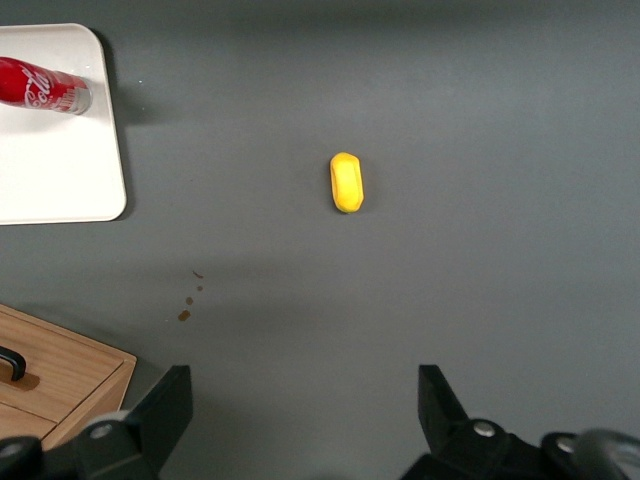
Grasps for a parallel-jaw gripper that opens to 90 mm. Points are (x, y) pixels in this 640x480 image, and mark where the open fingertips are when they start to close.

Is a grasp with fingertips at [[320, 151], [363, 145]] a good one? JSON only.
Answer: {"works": false, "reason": "slips"}

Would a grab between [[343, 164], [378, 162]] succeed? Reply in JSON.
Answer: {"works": false, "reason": "finger_hits_object"}

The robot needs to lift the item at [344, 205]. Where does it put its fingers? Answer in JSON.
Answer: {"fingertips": [[325, 185], [366, 179]]}

